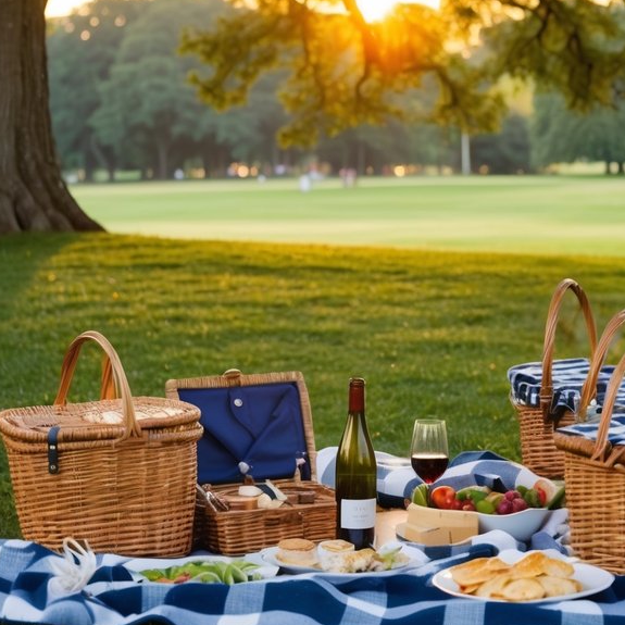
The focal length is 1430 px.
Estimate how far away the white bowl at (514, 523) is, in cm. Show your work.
Opposite edges: (478, 520), (552, 513)
Actual span ≈ 25.7 cm
Span in the image = √((552 - 478)² + (520 - 513)²) = 74 px
Depth = focal length × actual span / span in the image = 1430 × 25.7 / 74 = 496.6 cm
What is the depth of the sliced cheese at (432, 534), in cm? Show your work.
Opposite edges: (396, 529), (478, 534)
Actual span ≈ 27.6 cm
Span in the image = √((478 - 396)² + (534 - 529)²) = 82 px
Depth = focal length × actual span / span in the image = 1430 × 27.6 / 82 = 481.3 cm
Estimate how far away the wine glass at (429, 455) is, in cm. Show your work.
Opposite edges: (427, 418), (430, 485)
Actual span ≈ 23.1 cm
Span in the image = √((430 - 427)² + (485 - 418)²) = 67 px
Depth = focal length × actual span / span in the image = 1430 × 23.1 / 67 = 493.0 cm
